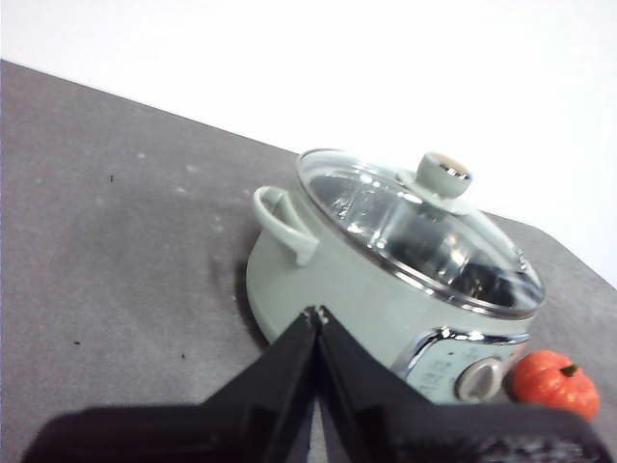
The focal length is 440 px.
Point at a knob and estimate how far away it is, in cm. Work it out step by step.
Position in the image: (478, 383)
Endpoints: (456, 393), (501, 370)
Size in pixels = √((501 - 456)² + (393 - 370)²) = 51 px
Real size ≈ 3.7 cm
Depth = focal length · real size / size in pixels = 440 · 3.7 / 51 = 31.9 cm
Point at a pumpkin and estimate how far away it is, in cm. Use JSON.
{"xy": [547, 378], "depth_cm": 45.0}
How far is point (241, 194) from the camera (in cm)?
61.1
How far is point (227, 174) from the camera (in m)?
0.65
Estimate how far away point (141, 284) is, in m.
0.39
